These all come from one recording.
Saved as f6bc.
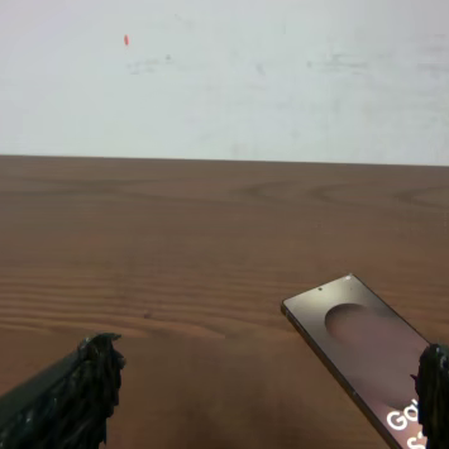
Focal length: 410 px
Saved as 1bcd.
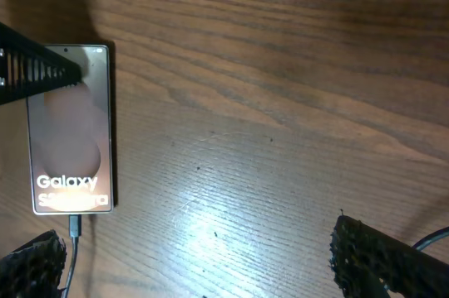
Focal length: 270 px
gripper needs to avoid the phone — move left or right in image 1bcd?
right

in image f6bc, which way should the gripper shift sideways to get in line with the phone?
right

